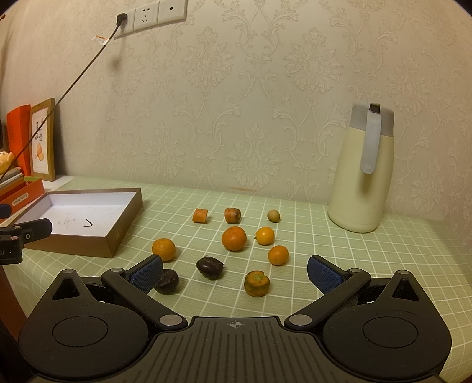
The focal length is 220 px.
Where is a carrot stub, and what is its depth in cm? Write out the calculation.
Position in the image: (257, 283)
Opposite edges: (243, 284), (270, 284)
Size in pixels = 270 − 243 = 27 px
Actual size ≈ 3.6 cm
Distance from the camera = focal length × actual size ÷ size in pixels = 220 × 3.6 ÷ 27 = 29.3 cm
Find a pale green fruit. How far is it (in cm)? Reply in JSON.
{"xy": [273, 216], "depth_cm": 46.2}
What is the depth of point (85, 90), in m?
0.578
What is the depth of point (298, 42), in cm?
41.1
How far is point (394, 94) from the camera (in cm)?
39.9
